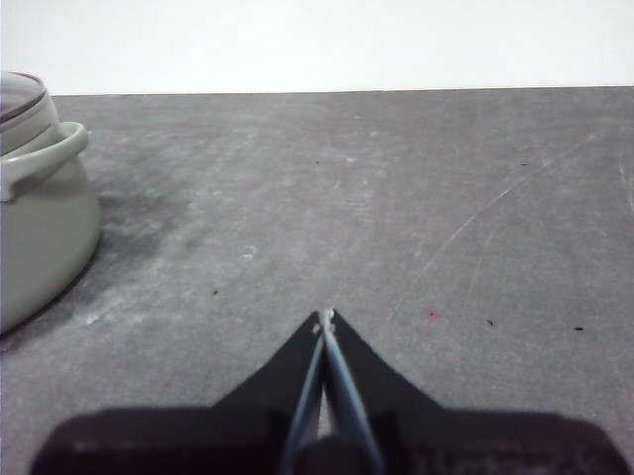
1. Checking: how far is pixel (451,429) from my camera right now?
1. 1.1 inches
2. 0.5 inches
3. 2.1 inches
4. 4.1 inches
3
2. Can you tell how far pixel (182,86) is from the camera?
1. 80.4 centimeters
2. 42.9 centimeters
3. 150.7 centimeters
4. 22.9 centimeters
1
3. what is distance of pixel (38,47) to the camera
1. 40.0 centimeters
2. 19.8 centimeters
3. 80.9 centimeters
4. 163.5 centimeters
3
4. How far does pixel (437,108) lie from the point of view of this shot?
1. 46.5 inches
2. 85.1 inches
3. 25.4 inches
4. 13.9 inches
3
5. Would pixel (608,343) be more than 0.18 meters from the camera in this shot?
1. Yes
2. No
1
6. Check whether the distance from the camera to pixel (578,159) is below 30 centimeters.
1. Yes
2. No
2
